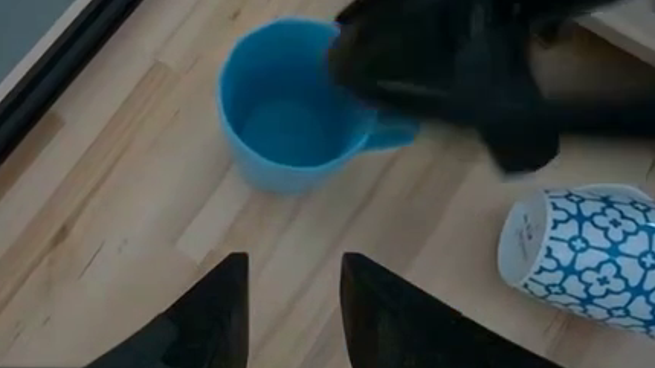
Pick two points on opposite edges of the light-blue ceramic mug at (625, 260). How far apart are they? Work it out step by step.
Real size ≈ 7.9 cm
Edge pixels: (606, 323), (646, 196)
Apparent size = √((646 - 606)² + (323 - 196)²) = 133 px
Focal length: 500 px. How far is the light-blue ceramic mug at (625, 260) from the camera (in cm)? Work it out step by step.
Distance = focal length × real size / apparent size = 500 × 7.9 / 133 = 29.7 cm
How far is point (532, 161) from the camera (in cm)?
18.7
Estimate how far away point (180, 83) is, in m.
0.365
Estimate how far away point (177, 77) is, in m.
0.366
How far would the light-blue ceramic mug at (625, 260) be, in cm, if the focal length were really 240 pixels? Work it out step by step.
Distance = focal length × real size / apparent size = 240 × 7.9 / 133 = 14.3 cm
